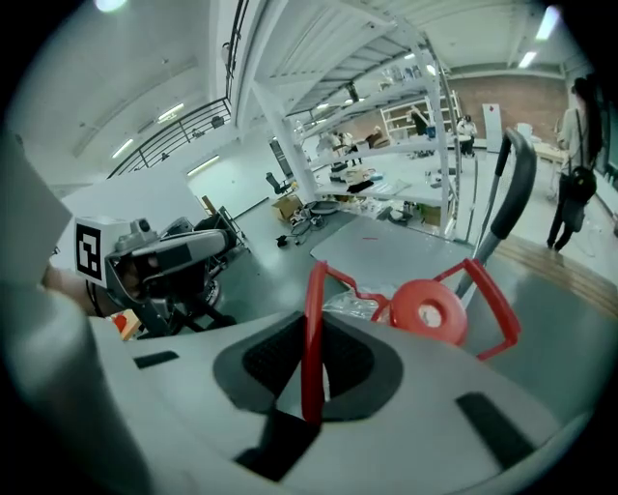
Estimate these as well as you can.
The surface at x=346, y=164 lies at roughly 2.11 metres from the camera.
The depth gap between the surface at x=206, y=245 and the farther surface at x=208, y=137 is 3.02 metres.
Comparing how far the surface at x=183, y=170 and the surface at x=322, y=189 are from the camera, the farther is the surface at x=183, y=170.
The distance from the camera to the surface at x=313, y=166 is 2.02 metres.
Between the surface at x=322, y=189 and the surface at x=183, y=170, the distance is 5.15 metres.
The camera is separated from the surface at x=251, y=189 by 5.36 metres.
